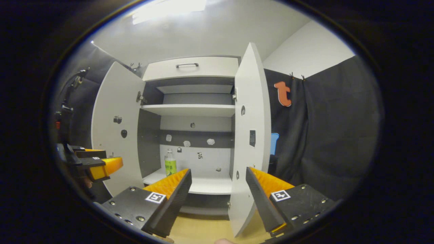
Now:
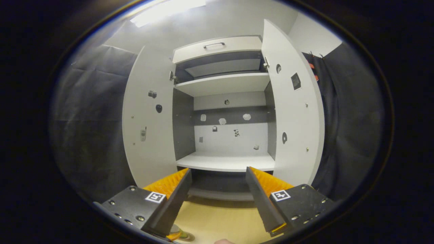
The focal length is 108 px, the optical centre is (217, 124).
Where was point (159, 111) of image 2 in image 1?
[124, 136]
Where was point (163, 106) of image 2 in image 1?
[128, 131]
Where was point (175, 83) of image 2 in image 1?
[141, 104]
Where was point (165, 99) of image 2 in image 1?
[131, 124]
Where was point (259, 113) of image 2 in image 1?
[223, 139]
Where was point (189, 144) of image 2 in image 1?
[154, 162]
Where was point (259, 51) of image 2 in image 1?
[233, 78]
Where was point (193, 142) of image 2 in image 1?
[158, 160]
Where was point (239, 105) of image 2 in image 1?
[205, 129]
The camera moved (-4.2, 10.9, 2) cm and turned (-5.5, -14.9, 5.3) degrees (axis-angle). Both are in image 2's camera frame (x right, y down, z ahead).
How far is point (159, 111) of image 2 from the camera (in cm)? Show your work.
Same point in image 1: (124, 136)
Lens distortion: too large to triangulate
Depth ≈ 39.6 cm
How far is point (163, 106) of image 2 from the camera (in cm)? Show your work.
Same point in image 1: (128, 131)
Lens distortion: too large to triangulate
Depth ≈ 41.9 cm
